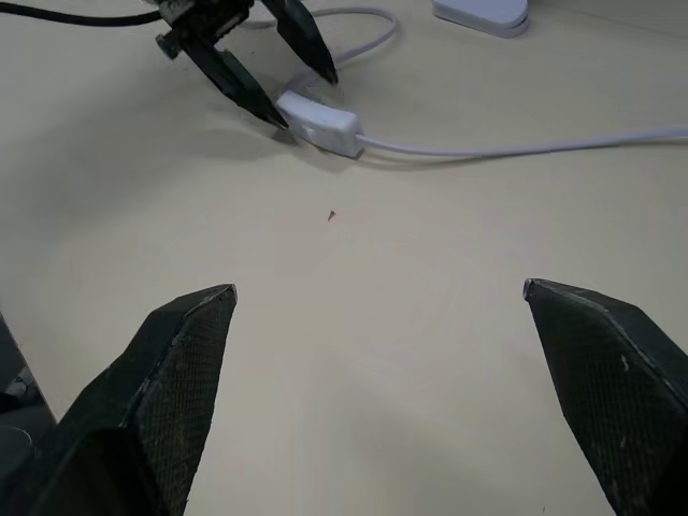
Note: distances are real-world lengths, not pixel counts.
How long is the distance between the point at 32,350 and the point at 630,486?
0.258m

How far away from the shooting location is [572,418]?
0.081m

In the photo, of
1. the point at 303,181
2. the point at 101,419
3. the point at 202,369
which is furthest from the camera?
the point at 303,181

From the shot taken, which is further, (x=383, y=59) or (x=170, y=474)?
(x=383, y=59)

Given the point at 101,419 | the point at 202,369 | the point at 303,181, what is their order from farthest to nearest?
the point at 303,181 > the point at 202,369 > the point at 101,419

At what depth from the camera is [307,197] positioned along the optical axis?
0.246m

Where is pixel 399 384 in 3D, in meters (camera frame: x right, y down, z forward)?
(0.024, 0.050, 0.167)

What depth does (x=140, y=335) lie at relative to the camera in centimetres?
7.1

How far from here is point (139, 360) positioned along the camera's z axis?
0.213ft

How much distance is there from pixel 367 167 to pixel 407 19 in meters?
0.152

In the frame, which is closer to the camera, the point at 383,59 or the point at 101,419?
the point at 101,419

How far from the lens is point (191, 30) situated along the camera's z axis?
0.250m

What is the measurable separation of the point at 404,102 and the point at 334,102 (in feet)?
0.156

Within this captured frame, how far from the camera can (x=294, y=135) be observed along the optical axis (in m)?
0.278

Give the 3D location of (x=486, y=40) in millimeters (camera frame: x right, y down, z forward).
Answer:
(104, -153, 295)

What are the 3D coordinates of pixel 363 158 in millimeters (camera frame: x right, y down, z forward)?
(15, -60, 256)

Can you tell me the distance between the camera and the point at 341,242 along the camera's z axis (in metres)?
0.222

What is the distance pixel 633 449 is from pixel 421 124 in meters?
0.226

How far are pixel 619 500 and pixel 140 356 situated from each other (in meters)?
0.080

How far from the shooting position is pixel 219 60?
254mm

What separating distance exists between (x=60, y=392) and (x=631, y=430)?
232 millimetres

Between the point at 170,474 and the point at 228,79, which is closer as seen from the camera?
the point at 170,474

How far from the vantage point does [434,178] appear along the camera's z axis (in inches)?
9.26
